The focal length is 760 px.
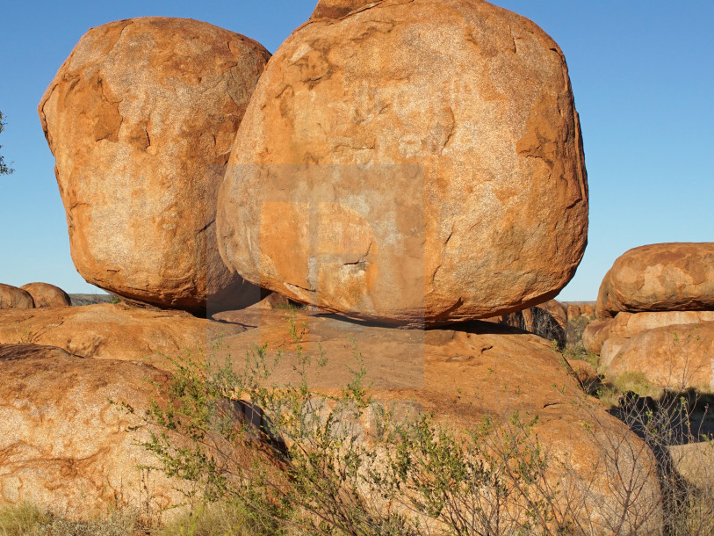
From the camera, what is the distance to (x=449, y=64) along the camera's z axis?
4.91 metres

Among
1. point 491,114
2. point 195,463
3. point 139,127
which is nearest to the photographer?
point 195,463

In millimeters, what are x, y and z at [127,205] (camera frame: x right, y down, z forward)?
(-1937, -531, 6285)

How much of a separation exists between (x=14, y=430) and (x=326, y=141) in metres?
2.67

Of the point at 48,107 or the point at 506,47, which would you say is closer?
the point at 506,47

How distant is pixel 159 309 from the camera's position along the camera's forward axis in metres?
6.97

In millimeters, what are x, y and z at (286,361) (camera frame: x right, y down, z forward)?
(-488, 648, 5227)

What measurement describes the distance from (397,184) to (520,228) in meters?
0.84

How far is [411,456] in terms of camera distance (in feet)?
13.8

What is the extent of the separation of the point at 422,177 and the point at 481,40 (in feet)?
3.34

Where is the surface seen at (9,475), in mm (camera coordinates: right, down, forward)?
(-2043, 1221, 4351)

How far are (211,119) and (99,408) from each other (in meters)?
2.82

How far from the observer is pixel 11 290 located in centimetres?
1847

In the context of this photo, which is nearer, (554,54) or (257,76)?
(554,54)

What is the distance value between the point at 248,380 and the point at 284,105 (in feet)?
6.22

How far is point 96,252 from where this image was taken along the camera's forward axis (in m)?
6.49

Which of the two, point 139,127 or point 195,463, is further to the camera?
point 139,127

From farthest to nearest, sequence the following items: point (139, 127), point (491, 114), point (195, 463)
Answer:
point (139, 127), point (491, 114), point (195, 463)

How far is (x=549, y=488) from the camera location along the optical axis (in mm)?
3637

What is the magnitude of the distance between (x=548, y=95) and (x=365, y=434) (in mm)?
2527

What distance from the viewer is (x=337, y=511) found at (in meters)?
3.68

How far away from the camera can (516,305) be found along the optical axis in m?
5.33

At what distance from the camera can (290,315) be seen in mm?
6281
